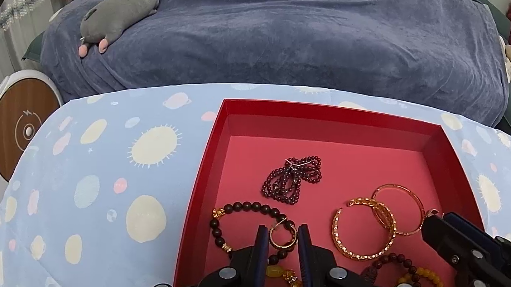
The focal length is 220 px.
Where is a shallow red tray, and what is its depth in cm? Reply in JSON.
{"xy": [366, 150], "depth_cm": 23.1}
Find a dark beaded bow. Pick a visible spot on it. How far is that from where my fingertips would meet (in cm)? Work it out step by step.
Where the fingertips would meet: at (281, 231), depth ≈ 13.1 cm
Dark beaded bow: at (282, 182), depth ≈ 19.5 cm
Ahead = object depth − fingertip depth = 19.5 − 13.1 = 6.4 cm
Right of the fingertips ≈ 0.1 cm
Down from the fingertips ≈ -2.7 cm
Distance = √(ahead² + right² + down²) = √(6.4² + 0.1² + (-2.7)²) = 6.9 cm
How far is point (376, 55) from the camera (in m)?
0.601
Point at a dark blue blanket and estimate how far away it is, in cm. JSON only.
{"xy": [366, 18], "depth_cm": 69.8}
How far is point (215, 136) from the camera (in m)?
0.174
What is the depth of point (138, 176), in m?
0.198
